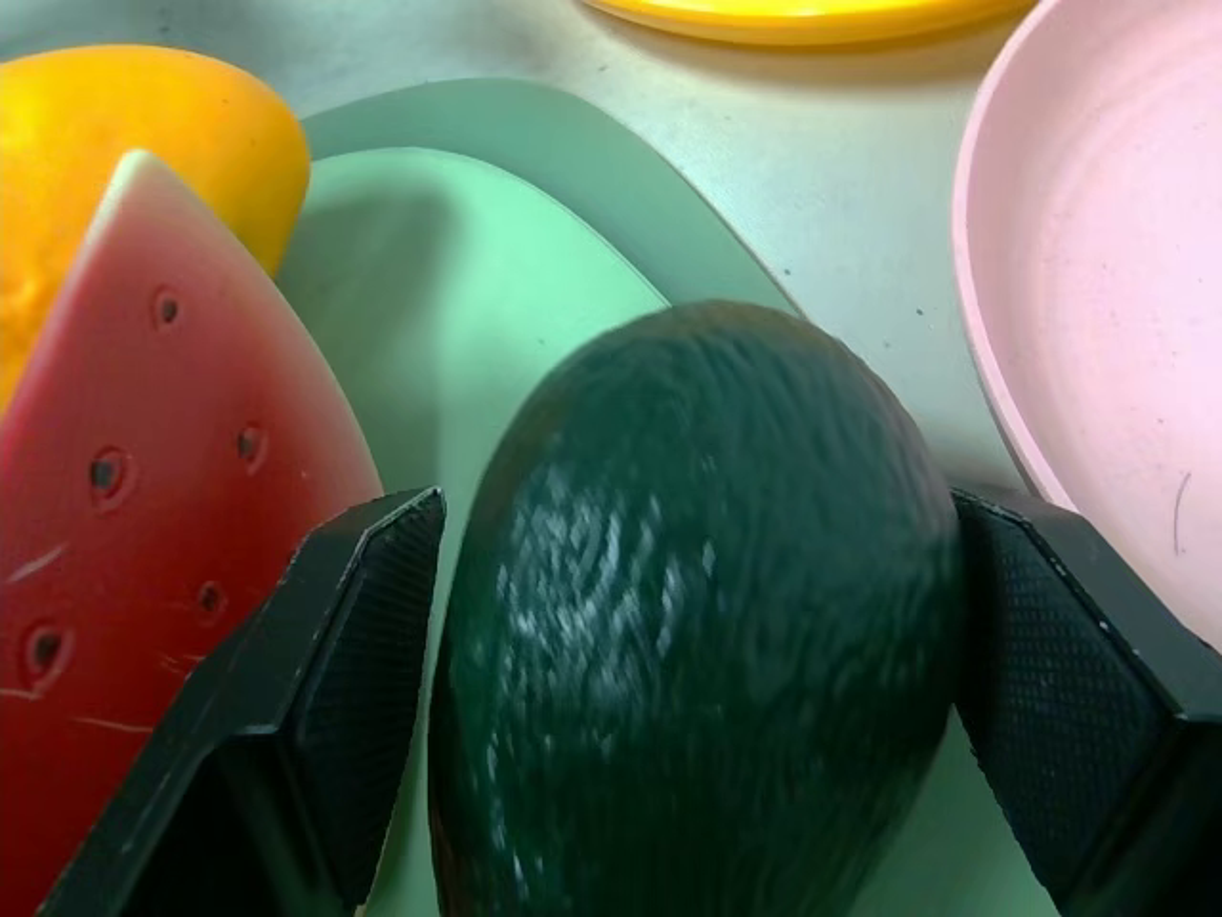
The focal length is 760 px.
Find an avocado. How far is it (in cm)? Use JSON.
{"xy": [697, 663], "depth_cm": 6.5}
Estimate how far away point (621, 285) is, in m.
0.14
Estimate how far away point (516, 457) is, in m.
0.08
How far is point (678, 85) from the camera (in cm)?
16.7
